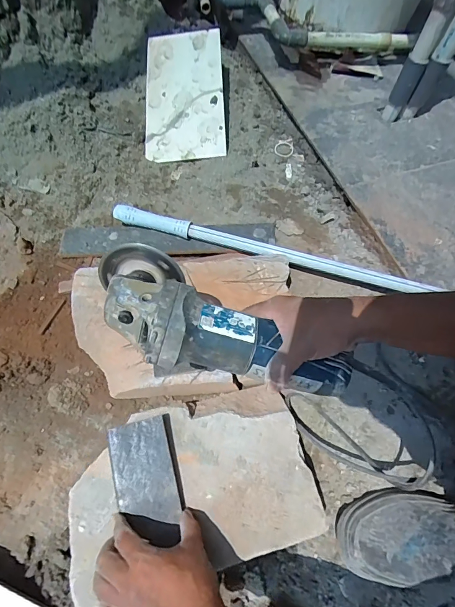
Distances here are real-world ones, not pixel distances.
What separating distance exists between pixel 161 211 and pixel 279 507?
55.4 centimetres

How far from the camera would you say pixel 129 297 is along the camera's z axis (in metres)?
0.34

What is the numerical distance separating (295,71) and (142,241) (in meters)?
0.58

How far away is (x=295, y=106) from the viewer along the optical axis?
0.81 m

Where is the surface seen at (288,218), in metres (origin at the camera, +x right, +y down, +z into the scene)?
(0.115, -0.161, 0.694)

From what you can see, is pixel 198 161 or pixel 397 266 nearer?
pixel 397 266

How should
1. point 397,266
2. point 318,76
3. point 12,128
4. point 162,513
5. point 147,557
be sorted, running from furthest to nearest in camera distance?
point 318,76 > point 12,128 > point 397,266 > point 162,513 > point 147,557

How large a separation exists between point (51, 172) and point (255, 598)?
0.81 m

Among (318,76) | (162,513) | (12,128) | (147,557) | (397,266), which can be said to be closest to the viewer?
(147,557)

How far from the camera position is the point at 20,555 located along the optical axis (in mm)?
487

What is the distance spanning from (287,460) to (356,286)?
32.3 centimetres

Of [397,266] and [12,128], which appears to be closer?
[397,266]

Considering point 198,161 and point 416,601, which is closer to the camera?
point 416,601

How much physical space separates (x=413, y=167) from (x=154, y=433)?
0.70 meters

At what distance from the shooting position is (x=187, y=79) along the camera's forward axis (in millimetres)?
795

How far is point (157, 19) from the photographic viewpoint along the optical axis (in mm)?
869

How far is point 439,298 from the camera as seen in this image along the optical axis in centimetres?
35.2

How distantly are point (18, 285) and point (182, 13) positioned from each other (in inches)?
40.49

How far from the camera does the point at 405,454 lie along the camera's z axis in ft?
1.78

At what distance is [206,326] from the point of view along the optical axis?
0.35m

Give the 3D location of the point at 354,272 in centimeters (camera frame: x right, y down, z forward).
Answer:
(21.0, -5.2, 60.7)

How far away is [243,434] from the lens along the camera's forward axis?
47.9cm

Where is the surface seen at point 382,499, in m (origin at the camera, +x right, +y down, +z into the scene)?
(0.207, 0.262, 0.491)
